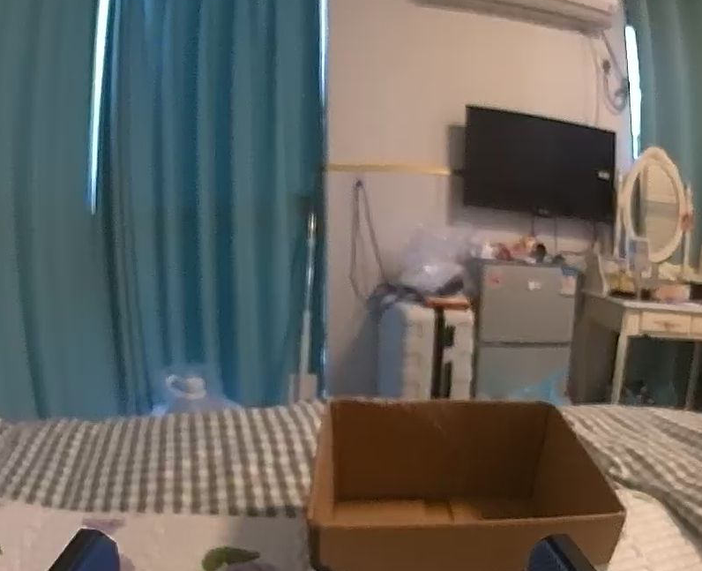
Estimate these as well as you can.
- What depth would a depth sensor at the camera report for the surface at (x=30, y=156)?
- 1.44 m
- The surface at (x=101, y=184) and the surface at (x=30, y=156): distance?
- 0.64 m
- Can you tell how far the surface at (x=75, y=396) is from the camera?
- 1.71 m
- What's the range from the camera to the surface at (x=219, y=236)?
- 2.23 m
- How far do you reckon the surface at (x=330, y=352) is from the surface at (x=219, y=236)?
- 0.68 m
